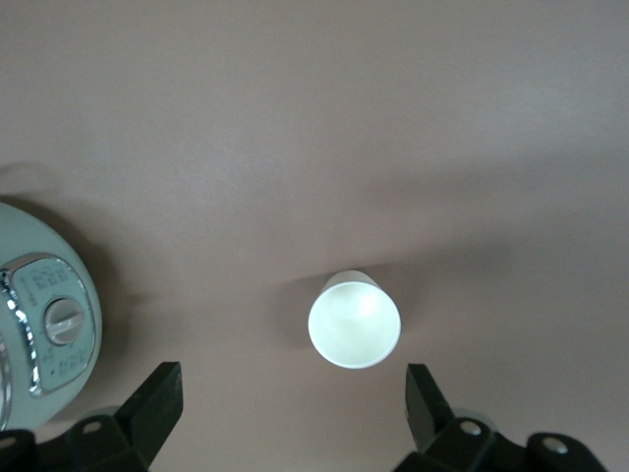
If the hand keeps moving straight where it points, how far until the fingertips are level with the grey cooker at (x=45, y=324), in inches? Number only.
5.8

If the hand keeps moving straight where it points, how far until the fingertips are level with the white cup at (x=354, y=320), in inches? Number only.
8.8

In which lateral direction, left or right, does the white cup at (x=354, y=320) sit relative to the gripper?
right

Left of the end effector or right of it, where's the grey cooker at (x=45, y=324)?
left

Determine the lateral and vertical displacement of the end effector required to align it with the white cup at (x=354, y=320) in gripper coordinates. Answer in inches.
1.9 right; 1.5 down

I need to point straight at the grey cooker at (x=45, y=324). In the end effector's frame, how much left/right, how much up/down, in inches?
8.5 left; 0.8 down

